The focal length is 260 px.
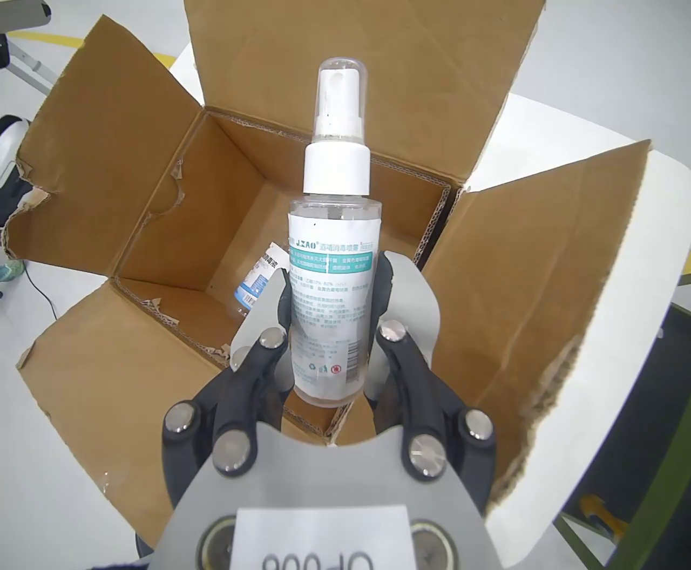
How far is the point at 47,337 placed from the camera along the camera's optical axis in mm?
241

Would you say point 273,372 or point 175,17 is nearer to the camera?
point 273,372

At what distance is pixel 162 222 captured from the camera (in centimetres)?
31.5

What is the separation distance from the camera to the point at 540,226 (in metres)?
0.13

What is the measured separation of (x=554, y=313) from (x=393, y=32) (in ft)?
0.66

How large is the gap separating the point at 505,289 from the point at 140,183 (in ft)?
1.15

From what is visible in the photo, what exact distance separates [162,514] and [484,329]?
0.24 meters

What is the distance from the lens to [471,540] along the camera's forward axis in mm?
45

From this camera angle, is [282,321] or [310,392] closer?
[282,321]

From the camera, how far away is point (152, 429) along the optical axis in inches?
7.88

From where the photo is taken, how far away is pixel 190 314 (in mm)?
306

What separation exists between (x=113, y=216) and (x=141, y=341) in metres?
0.14

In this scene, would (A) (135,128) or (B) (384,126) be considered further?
(A) (135,128)

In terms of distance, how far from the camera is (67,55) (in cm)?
179.2

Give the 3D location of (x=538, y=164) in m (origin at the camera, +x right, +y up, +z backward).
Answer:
(0.284, 0.157, -0.342)

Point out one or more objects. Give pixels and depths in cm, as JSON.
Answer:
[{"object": "spray bottle", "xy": [334, 243], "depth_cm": 10.2}]

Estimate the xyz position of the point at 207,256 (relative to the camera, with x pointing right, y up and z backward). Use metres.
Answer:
(-0.199, 0.033, -0.402)

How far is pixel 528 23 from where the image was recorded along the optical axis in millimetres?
131
